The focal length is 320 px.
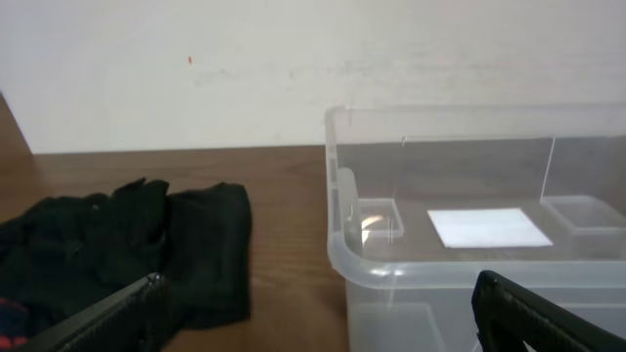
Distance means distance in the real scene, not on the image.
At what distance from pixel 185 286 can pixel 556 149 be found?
0.449 meters

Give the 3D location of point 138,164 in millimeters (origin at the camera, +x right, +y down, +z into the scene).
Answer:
(-323, -22, 576)

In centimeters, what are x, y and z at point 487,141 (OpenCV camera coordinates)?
(21.4, -4.4, 39.3)

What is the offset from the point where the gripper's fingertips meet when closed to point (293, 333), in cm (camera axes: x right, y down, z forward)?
(-1.8, 10.3, 18.0)

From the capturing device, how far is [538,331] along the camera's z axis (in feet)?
0.224

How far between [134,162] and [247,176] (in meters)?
0.231

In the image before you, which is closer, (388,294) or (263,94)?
(388,294)

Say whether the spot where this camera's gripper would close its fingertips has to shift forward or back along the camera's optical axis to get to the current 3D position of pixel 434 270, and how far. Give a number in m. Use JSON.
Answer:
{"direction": "forward", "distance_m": 0.060}

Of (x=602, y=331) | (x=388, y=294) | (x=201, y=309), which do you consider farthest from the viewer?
(x=201, y=309)

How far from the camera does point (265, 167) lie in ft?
1.817

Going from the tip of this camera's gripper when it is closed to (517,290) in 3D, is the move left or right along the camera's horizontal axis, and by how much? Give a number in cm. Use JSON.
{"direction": "right", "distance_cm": 5.1}

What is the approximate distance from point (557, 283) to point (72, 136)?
77.0 cm

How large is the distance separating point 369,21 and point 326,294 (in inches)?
17.17

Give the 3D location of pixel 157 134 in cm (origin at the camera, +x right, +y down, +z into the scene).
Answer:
(-31.0, -8.3, 62.4)

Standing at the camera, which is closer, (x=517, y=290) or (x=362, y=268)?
(x=517, y=290)

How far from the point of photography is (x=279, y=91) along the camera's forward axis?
0.585 metres

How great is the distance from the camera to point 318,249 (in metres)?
0.369

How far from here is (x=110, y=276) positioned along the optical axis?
27.0 cm

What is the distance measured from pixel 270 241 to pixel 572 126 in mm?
389

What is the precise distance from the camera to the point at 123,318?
7.3cm

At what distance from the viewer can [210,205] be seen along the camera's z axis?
0.365m

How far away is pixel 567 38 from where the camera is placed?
542mm

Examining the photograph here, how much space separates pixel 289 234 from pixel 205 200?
4.23 inches

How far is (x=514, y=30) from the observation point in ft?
1.749

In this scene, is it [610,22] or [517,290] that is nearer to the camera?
[517,290]

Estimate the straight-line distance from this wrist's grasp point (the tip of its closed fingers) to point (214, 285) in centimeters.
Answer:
21.3

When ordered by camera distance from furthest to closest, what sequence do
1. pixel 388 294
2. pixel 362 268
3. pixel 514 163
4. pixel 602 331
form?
pixel 514 163, pixel 388 294, pixel 362 268, pixel 602 331
